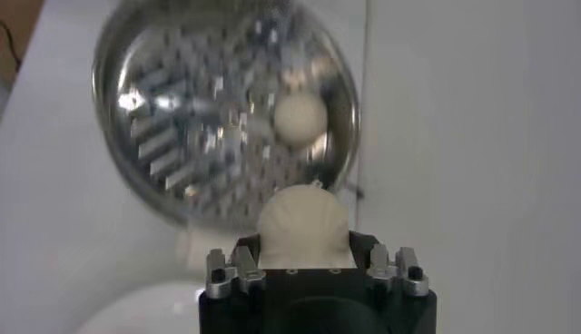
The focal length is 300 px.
sensor-to-spot at pixel (90, 181) distance (centimeters) = 43.3
Euclidean distance the resting bun at (301, 115) to the spot at pixel (438, 253) (centimeters) = 29.0
the spot at pixel (542, 290) z-depth (centimeters) = 32.3
Euclidean distance the spot at pixel (451, 181) to the spot at pixel (90, 181) (centimeters) = 53.9
spatial distance the spot at pixel (451, 26) to the spot at pixel (480, 90) (centimeters) = 14.6
distance from camera to the spot at pixel (480, 90) (centimeters) = 44.4
the resting bun at (301, 115) depth value (centimeters) = 39.0
